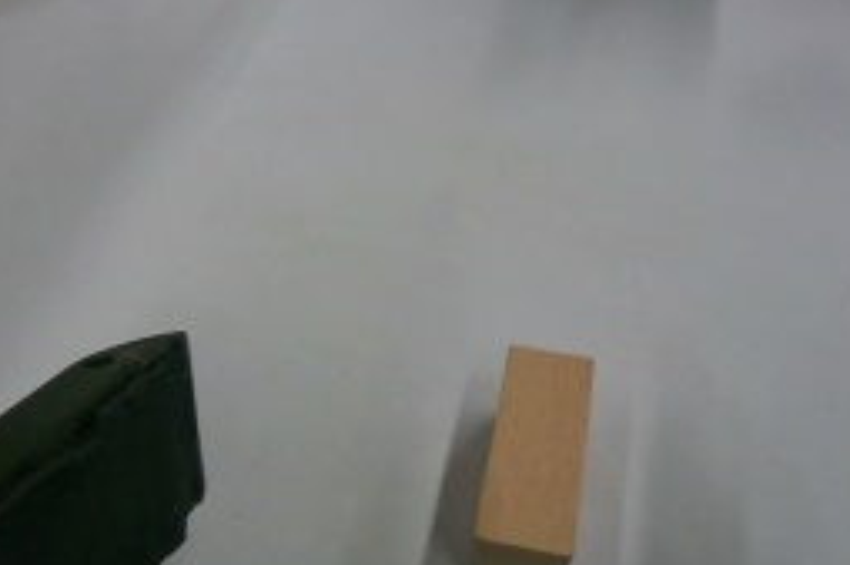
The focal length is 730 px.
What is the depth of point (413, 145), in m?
0.190
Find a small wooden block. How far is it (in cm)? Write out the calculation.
Pixel: (530, 499)
Edges: (488, 464), (581, 477)
Size in the image = √((581 − 488)² + (477 − 464)²) = 94 px
True size ≈ 1.5 cm
Depth = focal length × true size / size in the image = 730 × 1.5 / 94 = 11.6 cm
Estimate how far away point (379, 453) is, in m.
0.141
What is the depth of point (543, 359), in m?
0.125
